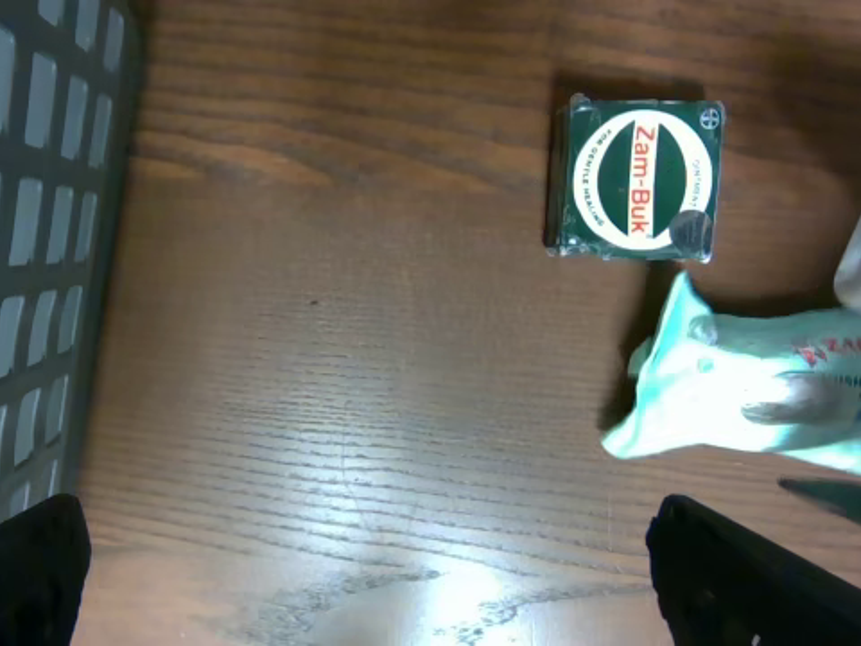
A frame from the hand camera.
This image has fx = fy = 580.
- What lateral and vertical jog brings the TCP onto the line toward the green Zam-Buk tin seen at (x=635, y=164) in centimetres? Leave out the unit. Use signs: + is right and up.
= [11.0, 2.7]
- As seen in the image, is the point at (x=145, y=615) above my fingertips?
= no
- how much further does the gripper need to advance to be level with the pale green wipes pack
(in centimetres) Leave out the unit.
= 12.4
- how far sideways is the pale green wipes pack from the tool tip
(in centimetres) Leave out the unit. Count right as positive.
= 15.5
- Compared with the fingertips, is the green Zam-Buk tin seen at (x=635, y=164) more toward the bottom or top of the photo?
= top
